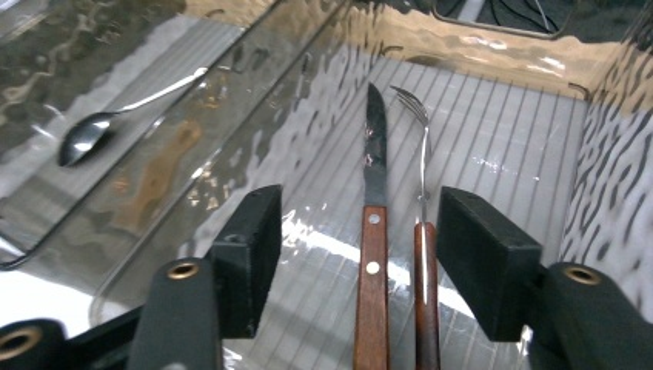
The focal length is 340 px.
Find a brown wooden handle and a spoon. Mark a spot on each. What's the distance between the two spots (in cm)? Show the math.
Brown wooden handle: at (373, 343), depth ≈ 14.6 cm
Spoon: at (85, 134), depth ≈ 24.7 cm
Gap across the image ≈ 22.6 cm
Depth gap = 24.7 - 14.6 = 10.1 cm
Distance = sqrt(gap across the image^2 + depth gap^2) = sqrt(22.6^2 + 10.1^2) = 24.8 cm
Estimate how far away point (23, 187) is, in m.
0.239
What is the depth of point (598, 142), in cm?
18.0
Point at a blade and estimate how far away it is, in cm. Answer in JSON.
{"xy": [375, 171], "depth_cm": 20.6}
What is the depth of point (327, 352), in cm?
16.0
